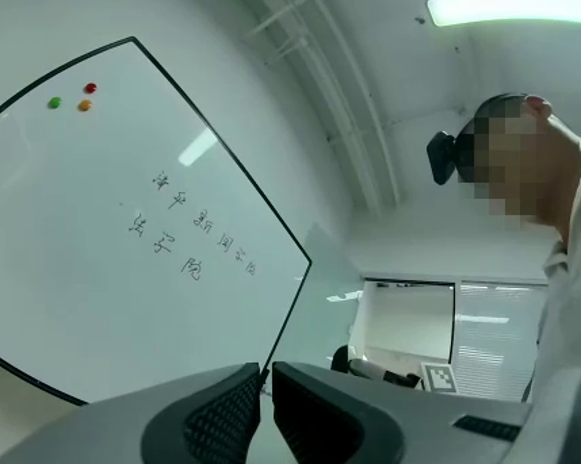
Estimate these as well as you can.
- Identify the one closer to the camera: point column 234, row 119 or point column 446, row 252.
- point column 234, row 119
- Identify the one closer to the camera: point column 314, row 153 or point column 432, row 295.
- point column 314, row 153
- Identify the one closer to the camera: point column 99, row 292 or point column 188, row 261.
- point column 99, row 292
